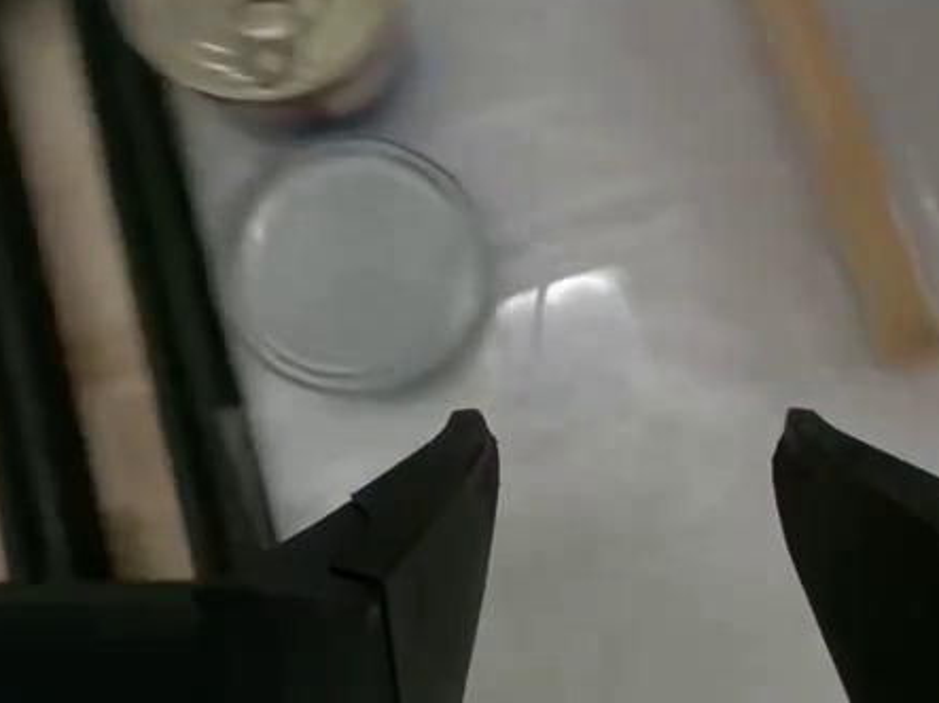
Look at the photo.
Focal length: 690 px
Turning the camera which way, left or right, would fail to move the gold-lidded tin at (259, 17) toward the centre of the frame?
right

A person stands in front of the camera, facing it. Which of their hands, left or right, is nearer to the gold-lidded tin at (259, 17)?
right

